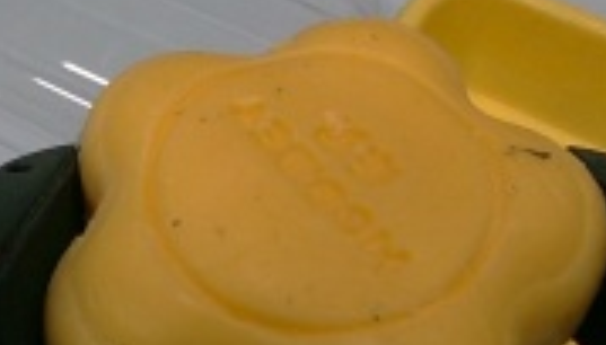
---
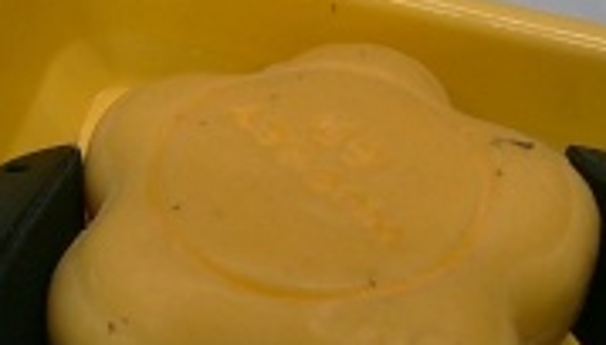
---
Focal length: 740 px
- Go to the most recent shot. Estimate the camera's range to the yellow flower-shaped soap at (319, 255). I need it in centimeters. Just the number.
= 7.0
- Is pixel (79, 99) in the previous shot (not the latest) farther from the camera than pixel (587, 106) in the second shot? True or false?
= true
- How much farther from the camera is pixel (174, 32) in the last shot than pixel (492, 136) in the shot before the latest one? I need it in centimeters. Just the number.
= 4.5
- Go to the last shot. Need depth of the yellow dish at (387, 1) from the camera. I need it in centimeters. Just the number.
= 11.1
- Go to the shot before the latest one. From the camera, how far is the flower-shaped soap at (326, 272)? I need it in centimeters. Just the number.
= 6.9
